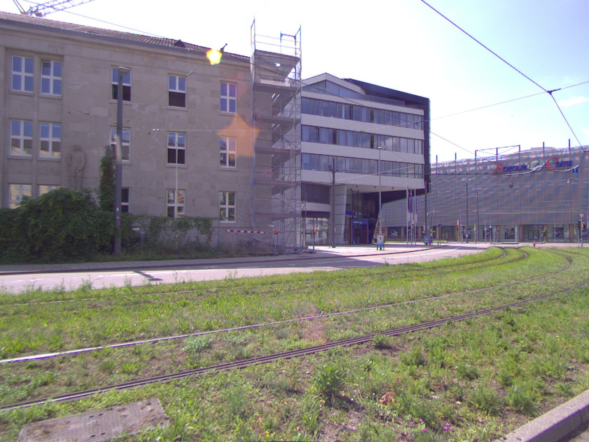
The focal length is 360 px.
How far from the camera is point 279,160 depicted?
920 inches

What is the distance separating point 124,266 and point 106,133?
10.5 metres

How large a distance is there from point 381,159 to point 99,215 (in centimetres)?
4400

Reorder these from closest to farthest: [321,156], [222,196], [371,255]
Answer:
1. [371,255]
2. [222,196]
3. [321,156]

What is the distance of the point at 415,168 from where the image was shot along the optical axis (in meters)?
57.4

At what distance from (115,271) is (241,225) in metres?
11.1

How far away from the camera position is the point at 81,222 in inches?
639

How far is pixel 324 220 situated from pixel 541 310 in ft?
155

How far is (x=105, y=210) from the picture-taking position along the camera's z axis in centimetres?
1707

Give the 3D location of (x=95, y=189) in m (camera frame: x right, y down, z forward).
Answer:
(-9.93, -1.51, 17.93)

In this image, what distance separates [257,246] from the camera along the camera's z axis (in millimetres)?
22588

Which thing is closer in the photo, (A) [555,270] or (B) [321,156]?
(A) [555,270]

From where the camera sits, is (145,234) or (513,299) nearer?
(513,299)

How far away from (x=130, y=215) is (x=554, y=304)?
55.7 ft

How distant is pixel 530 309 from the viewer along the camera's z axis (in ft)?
21.5

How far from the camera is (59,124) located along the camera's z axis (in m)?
20.8

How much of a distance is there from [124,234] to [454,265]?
611 inches

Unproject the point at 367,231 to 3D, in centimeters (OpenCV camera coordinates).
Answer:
(1235, 178, 6140)

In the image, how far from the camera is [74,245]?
53.2 ft

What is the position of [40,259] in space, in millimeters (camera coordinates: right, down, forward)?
(-10888, 1582, 15322)

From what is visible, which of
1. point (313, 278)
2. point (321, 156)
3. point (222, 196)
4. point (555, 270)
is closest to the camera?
point (313, 278)

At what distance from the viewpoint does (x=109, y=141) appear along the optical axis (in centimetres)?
2154

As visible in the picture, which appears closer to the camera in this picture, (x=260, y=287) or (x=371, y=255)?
(x=260, y=287)
